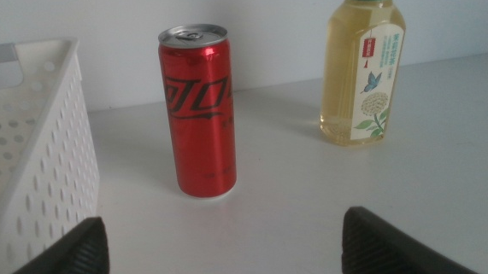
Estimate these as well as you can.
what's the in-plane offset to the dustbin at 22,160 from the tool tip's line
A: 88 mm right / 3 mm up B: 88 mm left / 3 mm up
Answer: B
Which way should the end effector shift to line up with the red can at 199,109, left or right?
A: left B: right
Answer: A
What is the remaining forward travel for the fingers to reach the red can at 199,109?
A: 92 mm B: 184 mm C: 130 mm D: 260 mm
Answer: B
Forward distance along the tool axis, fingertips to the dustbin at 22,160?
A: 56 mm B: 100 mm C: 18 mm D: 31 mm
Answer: A
